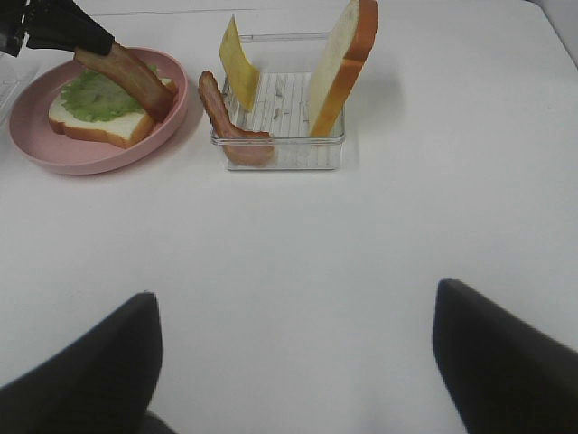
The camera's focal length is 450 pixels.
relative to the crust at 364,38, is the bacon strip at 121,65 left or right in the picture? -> left
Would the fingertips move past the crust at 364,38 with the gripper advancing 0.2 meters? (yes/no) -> no
